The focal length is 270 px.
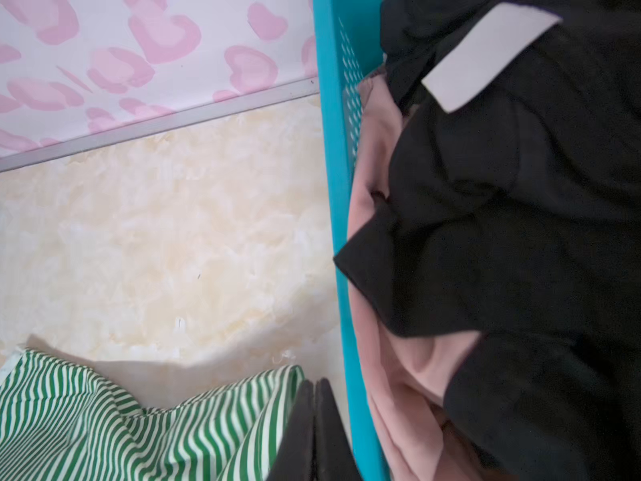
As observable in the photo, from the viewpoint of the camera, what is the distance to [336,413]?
7.6cm

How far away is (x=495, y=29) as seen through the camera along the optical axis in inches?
5.11

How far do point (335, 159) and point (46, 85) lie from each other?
14.09 inches

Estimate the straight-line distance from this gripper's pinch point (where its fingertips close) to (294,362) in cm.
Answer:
16.0

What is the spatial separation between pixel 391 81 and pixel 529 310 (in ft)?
0.515

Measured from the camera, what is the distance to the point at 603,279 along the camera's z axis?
10.5 centimetres

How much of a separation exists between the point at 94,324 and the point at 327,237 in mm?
279

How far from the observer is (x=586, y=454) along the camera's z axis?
101mm

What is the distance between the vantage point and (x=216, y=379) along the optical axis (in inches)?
10.07

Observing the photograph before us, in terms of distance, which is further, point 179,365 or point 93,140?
point 93,140

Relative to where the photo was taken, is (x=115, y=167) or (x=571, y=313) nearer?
(x=571, y=313)

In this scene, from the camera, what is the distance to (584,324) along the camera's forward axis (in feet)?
0.366

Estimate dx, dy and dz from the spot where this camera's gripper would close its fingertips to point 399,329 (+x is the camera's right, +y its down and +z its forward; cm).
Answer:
(4.0, -1.2, 3.0)

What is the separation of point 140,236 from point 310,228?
20.1 cm

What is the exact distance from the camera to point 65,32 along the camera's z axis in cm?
23.8

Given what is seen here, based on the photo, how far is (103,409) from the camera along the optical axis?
252 millimetres

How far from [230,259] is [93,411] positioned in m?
0.188

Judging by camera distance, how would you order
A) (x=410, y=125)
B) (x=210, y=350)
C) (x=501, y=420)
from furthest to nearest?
1. (x=210, y=350)
2. (x=410, y=125)
3. (x=501, y=420)

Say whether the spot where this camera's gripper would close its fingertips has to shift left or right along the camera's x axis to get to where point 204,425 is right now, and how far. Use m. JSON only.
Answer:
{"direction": "left", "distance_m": 0.091}

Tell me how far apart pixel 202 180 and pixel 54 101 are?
20.4 centimetres

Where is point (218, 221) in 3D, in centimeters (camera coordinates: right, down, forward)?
(-10.9, -1.9, 28.4)

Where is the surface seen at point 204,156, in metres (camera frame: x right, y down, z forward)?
(-0.133, -0.090, 0.302)

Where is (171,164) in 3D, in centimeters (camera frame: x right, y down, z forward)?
(-17.5, -8.4, 30.9)

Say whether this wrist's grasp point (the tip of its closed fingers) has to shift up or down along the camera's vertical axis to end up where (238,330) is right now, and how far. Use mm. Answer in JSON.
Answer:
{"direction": "down", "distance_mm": 32}

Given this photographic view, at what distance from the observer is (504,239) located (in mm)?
118

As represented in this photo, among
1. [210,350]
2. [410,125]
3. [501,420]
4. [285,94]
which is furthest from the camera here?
[285,94]

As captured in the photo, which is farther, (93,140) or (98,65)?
(93,140)
